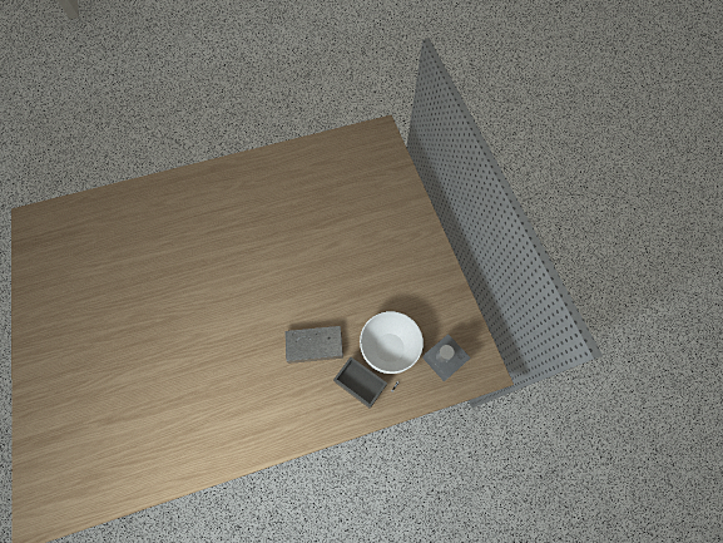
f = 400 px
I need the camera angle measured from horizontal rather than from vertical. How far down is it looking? 65°
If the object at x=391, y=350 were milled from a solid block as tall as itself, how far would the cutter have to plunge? 2.4 inches
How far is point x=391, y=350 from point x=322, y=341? 6.8 inches
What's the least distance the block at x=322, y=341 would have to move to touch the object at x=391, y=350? 1.8 inches
